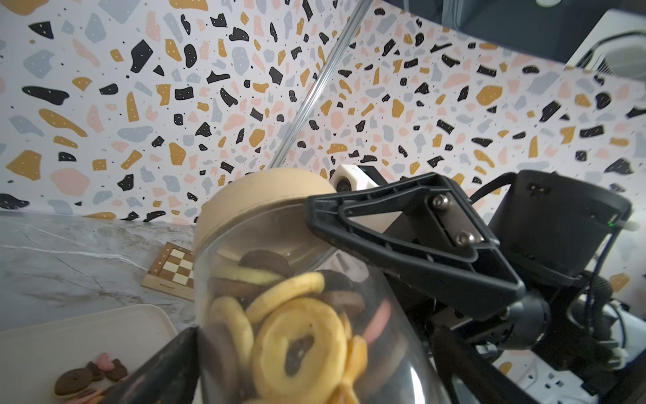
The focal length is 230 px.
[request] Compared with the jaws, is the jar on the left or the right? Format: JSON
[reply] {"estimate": "left"}
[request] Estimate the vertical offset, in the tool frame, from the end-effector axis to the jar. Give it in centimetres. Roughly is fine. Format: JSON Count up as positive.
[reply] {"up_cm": 3}
